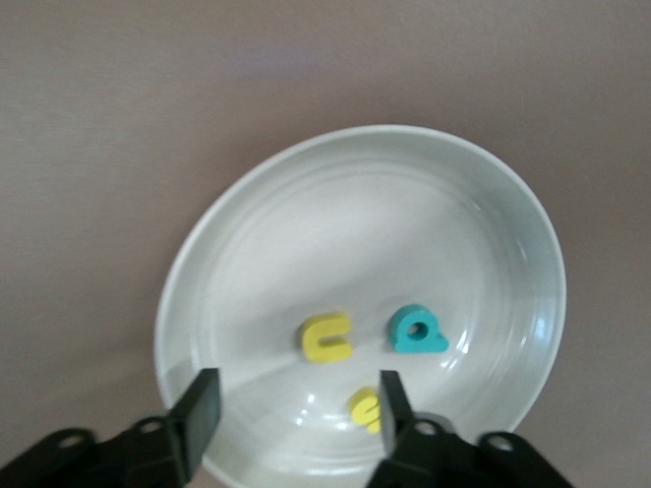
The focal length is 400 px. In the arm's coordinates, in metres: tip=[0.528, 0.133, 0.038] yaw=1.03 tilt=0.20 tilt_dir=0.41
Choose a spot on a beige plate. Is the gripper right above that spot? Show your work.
Beige plate: at (203, 264)
Spot straight below the gripper: (293, 344)
Gap right in the picture ≈ -0.038 m
Gap up in the picture ≈ 0.048 m
Picture right, in the arm's axes = (cos(yaw), sin(yaw)) = (cos(1.03), sin(1.03)) = (0.515, 0.857)
Picture up, in the arm's axes = (-sin(yaw), cos(yaw)) = (-0.857, 0.515)
Move = gap right × picture right + gap up × picture up = -0.038 × (0.515, 0.857) + 0.048 × (-0.857, 0.515) = (-0.061, -0.008) m
Target = tip + move = (0.528, 0.133) + (-0.061, -0.008) = (0.467, 0.125) m
Distance to move = √((-0.061)² + (-0.008)²) = 0.062 m
Lined up (within 0.02 m)? 0.062 ≥ 0.02, so no
